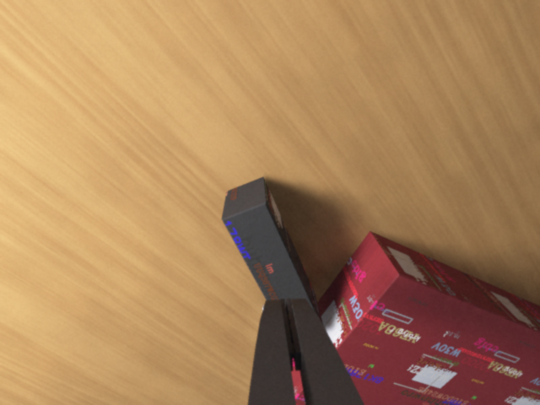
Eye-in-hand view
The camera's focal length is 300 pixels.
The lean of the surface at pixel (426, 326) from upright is 90°.
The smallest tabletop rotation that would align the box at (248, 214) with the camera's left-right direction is 68°.
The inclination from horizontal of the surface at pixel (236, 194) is 90°.
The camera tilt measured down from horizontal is 64°.
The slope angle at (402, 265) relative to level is 90°.
